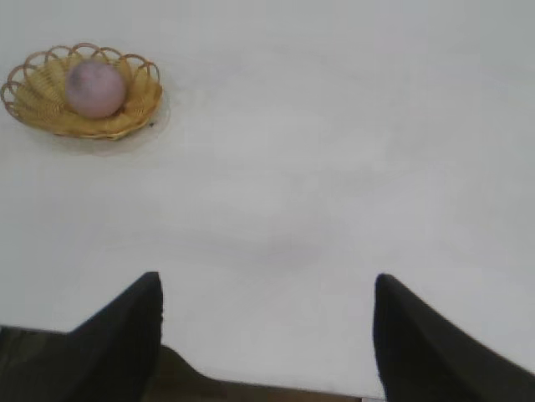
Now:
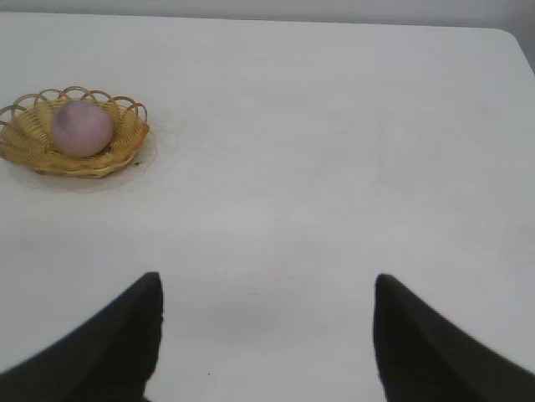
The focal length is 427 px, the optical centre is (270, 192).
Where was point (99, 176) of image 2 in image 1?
[114, 138]
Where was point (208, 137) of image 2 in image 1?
[221, 98]
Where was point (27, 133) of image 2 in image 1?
[40, 93]
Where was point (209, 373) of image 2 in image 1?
[227, 333]
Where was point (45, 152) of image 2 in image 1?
[60, 113]
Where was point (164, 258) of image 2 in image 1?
[182, 223]
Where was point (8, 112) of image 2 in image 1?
[20, 72]
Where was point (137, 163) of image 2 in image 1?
[151, 124]
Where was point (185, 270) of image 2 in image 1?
[202, 236]
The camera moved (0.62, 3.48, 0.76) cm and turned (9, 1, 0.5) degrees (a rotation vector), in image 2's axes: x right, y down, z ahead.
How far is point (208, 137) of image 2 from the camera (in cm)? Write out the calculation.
Match in image 1: (221, 98)
Lens distortion: small
Corrected for the turn = (221, 98) rotated by (-9, -1, -0.5) degrees = (214, 167)
Parallax in y = 167 − 137 = 30 px
Pixels from centre = 167 − 192 = -25 px
Depth = (focal length × move down − pixels from centre × move ahead) / parallax = (427 × 3.48 − (-25) × 0.76) / 30 = (1485.96 − (-19)) / 30 = 1504.96 / 30 = 50.2 cm
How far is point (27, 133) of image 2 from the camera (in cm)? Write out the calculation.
Match in image 1: (40, 93)
Lens distortion: small
Corrected for the turn = (40, 93) rotated by (-9, -1, -0.5) degrees = (35, 163)
Parallax in y = 163 − 133 = 30 px
Pixels from centre = 163 − 192 = -29 px
Depth = (focal length × move down − pixels from centre × move ahead) / parallax = (427 × 3.48 − (-29) × 0.76) / 30 = (1485.96 − (-22.04)) / 30 = 1508 / 30 = 50.3 cm
